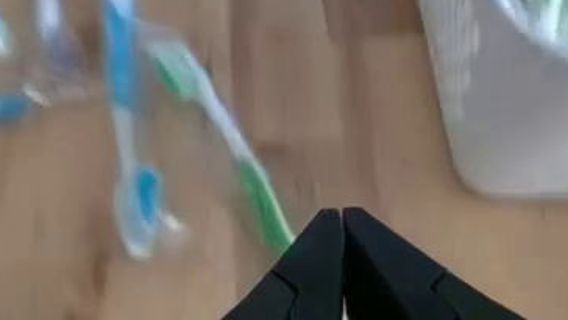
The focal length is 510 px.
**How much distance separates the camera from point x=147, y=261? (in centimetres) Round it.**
Close to 18 centimeters.

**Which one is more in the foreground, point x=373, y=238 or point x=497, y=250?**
It's point x=373, y=238.

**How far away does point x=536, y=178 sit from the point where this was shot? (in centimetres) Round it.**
I'd estimate 16 centimeters.

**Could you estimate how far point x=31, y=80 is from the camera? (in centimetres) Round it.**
Maybe 22 centimeters.

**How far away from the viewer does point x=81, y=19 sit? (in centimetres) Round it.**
Approximately 24 centimeters.

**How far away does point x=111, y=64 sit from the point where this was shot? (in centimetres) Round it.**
Around 22 centimeters.

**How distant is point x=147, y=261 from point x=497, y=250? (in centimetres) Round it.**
About 12 centimeters.

